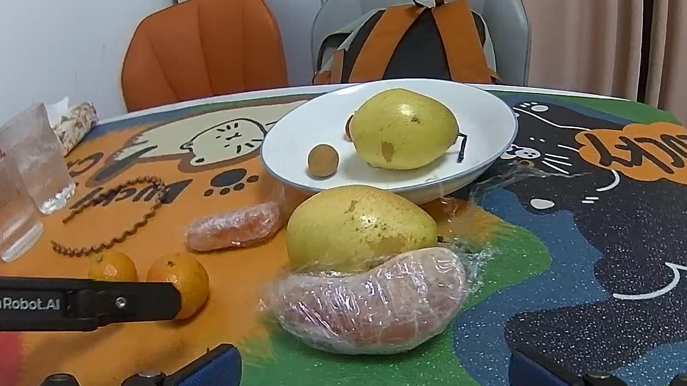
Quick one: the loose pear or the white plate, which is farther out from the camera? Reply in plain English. The white plate, I'd say.
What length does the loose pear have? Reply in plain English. I'd say 82 mm.
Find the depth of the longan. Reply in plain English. 326 mm or so.
